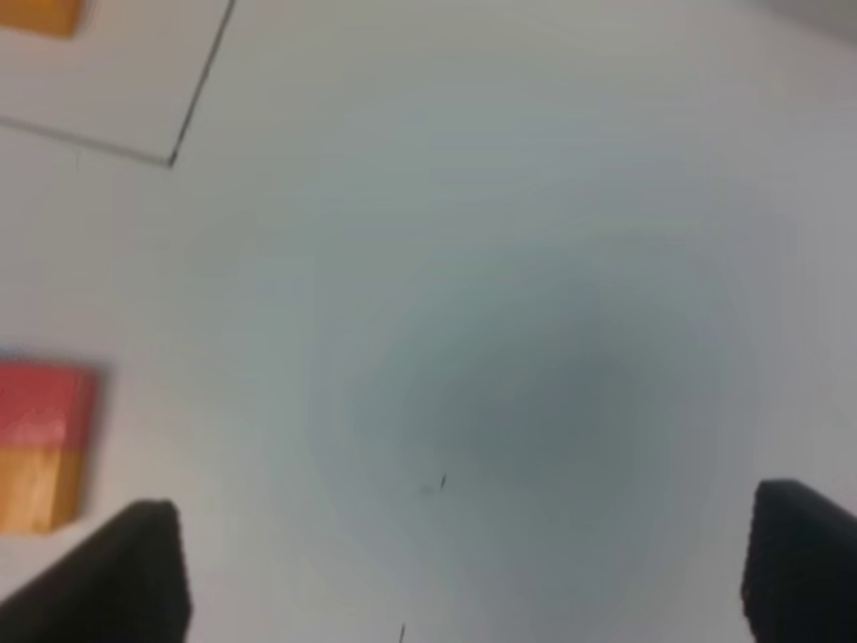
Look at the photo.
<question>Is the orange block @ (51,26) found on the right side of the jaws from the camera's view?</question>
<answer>No.</answer>
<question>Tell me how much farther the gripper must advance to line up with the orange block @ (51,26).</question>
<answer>I'd say 14.6 inches.</answer>
